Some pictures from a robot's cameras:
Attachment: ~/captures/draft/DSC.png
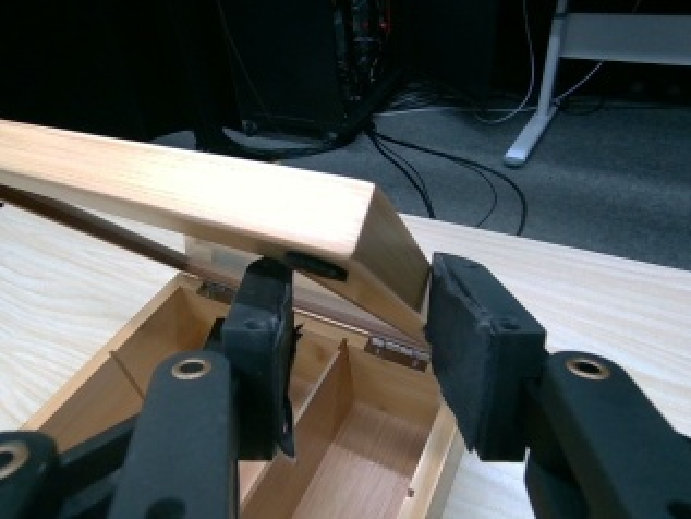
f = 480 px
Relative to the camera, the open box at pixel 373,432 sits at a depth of 0.32 m.
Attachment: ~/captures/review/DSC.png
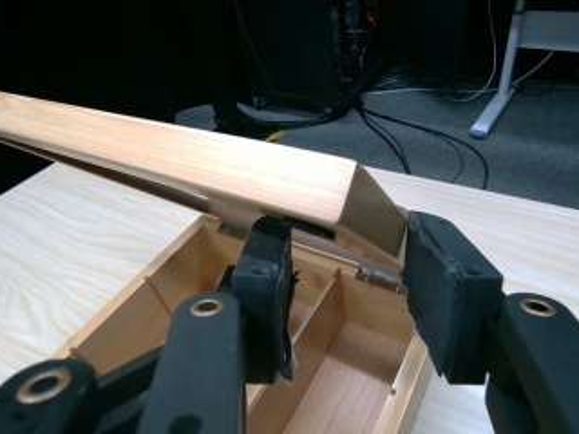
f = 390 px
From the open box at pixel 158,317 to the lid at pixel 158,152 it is 0.28 m.
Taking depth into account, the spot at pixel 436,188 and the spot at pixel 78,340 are 0.39 m apart.
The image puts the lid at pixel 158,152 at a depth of 0.09 m.
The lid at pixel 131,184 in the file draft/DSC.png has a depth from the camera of 0.09 m.
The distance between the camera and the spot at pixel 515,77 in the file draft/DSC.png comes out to 2.06 m.
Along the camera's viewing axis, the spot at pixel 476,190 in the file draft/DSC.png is 1.58 m out.
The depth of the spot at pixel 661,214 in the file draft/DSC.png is 1.39 m.
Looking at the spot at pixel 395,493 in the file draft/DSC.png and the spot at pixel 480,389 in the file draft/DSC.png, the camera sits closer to the spot at pixel 480,389 in the file draft/DSC.png.
